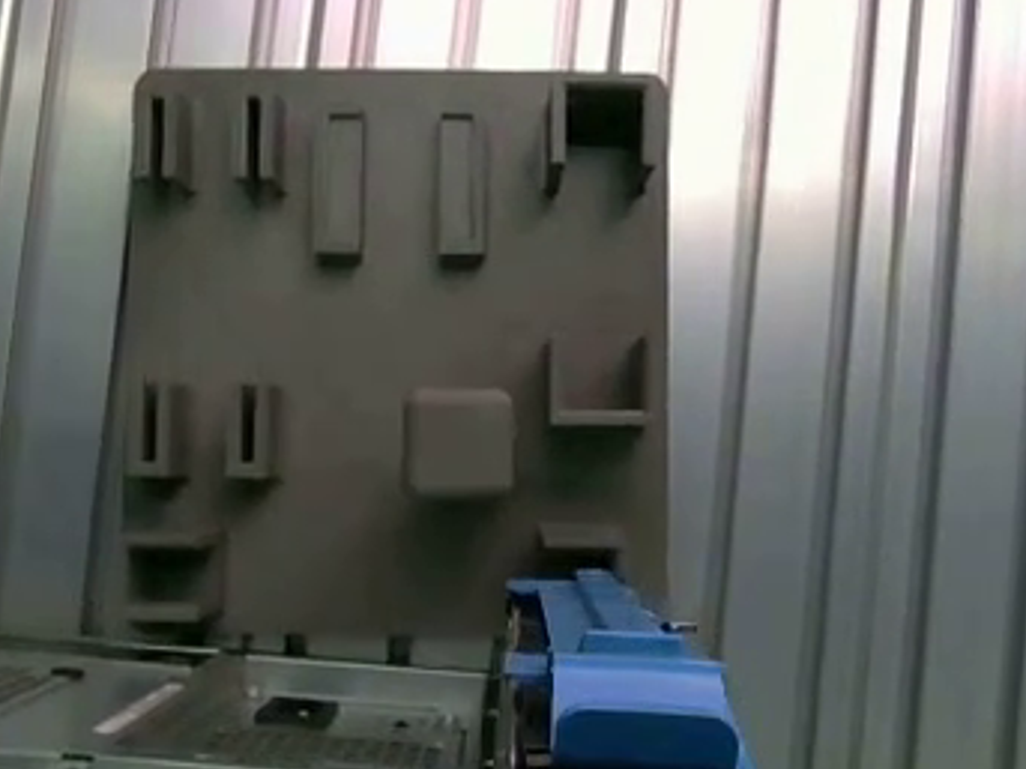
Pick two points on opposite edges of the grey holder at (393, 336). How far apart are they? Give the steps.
Physical size ≈ 21.6 cm
Opposite edges: (382, 73), (382, 635)
Size in the image = 635 - 73 = 562 px
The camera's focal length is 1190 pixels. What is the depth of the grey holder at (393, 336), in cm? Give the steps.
Distance from the camera = focal length * physical size / size in the image = 1190 * 21.6 / 562 = 45.7 cm
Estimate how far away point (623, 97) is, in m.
0.431
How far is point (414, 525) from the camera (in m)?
0.451
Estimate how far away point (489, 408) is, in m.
0.317
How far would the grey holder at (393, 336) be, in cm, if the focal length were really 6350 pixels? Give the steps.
Distance from the camera = focal length * physical size / size in the image = 6350 * 21.6 / 562 = 244.1 cm
